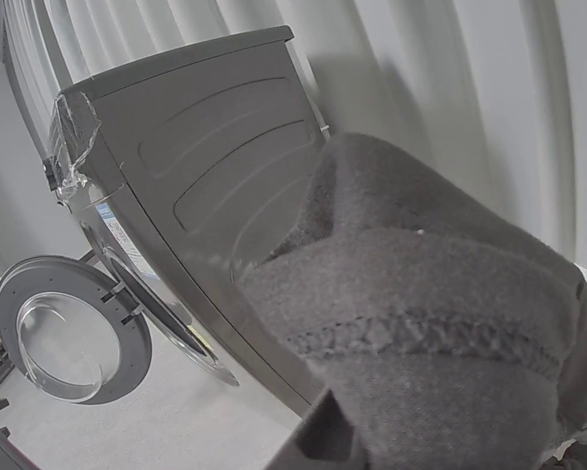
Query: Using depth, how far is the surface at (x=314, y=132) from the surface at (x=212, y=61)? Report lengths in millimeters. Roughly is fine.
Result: Measured in 3D, the distance from the surface at (x=314, y=132) to the surface at (x=212, y=61) is 233 millimetres.
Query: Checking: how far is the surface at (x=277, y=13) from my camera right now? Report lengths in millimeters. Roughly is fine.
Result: The distance between the lens and the surface at (x=277, y=13) is 674 millimetres.
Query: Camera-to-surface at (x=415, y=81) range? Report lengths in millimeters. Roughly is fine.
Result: The estimated depth of the surface at (x=415, y=81) from the camera is 523 millimetres.
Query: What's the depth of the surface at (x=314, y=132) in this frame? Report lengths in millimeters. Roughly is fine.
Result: The range from the camera to the surface at (x=314, y=132) is 565 millimetres.
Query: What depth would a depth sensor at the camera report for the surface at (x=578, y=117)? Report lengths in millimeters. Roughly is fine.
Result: The surface at (x=578, y=117) lies at roughly 398 millimetres from the camera.
